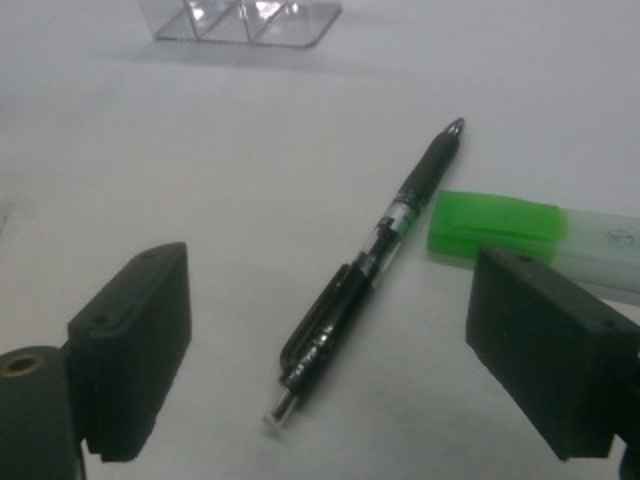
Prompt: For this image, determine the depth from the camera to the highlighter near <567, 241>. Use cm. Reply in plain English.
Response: The highlighter near <567, 241> lies at roughly 14.2 cm from the camera.

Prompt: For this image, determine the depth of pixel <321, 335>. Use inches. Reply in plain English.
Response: Pixel <321, 335> lies at roughly 5.5 in from the camera.

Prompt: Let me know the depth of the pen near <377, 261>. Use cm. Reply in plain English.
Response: The z-distance from the camera to the pen near <377, 261> is 15.6 cm.

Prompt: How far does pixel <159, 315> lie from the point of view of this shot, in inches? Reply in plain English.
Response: From the lens, pixel <159, 315> is about 3.1 in away.

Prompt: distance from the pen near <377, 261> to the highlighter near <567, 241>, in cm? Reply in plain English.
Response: The distance separating the pen near <377, 261> and the highlighter near <567, 241> is roughly 6.0 cm.

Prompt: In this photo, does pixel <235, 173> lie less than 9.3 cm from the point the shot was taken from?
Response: No

